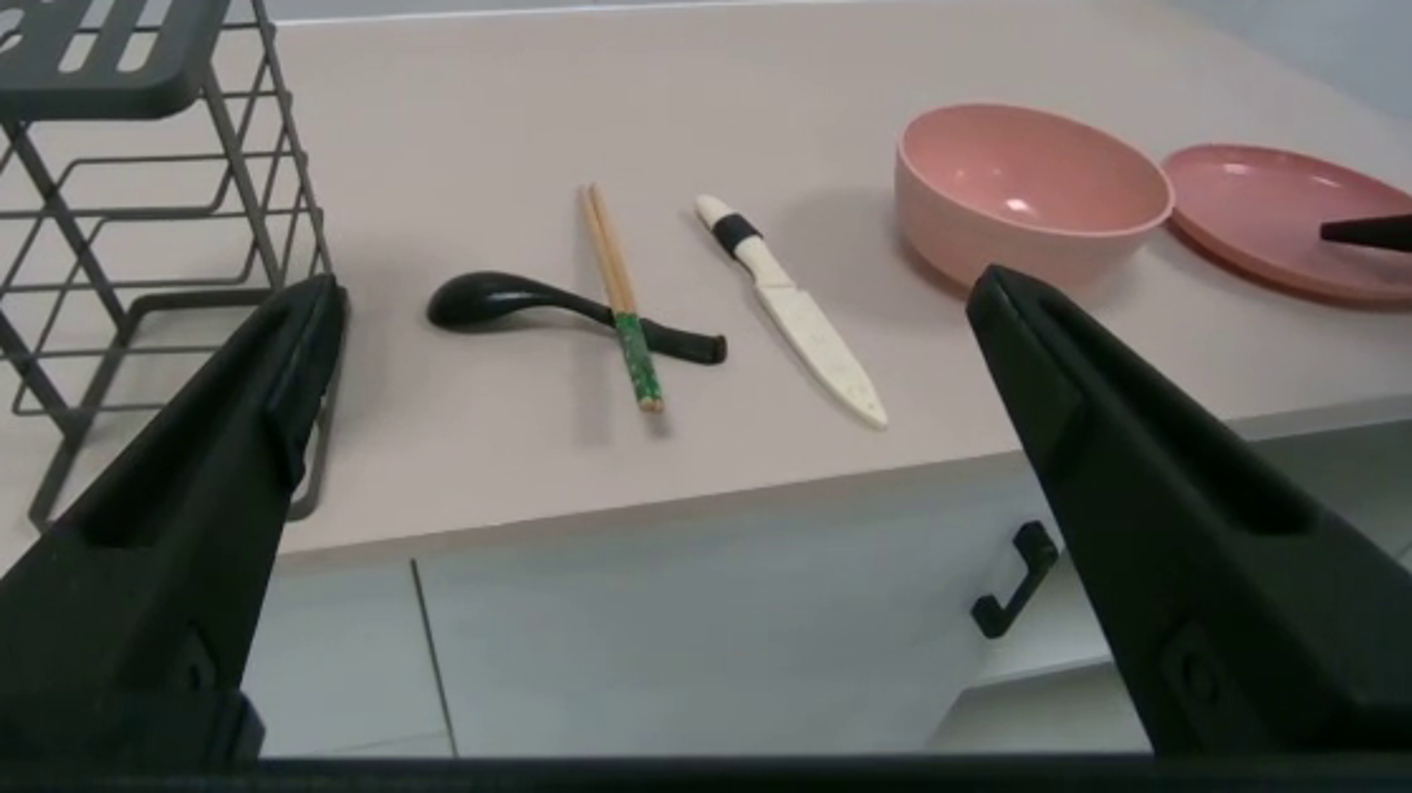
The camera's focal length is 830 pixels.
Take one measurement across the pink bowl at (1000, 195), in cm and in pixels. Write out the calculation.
Real span ≈ 14.7 cm
Edge pixels: (898, 190), (1171, 204)
Apparent span = √((1171 − 898)² + (204 − 190)²) = 273 px
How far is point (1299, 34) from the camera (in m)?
1.05
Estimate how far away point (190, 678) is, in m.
0.08
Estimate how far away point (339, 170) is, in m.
0.58
